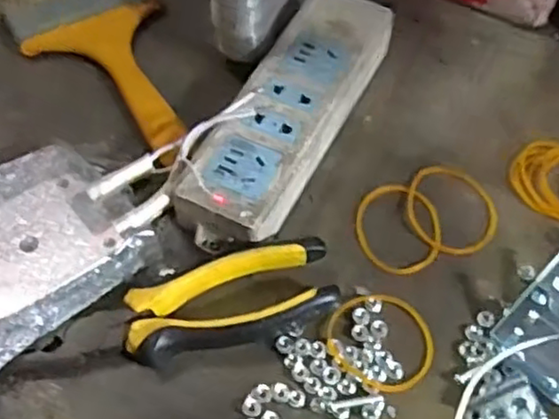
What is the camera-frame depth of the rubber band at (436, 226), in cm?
38.3
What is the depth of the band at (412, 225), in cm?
37.6
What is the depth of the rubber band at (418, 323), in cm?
34.6
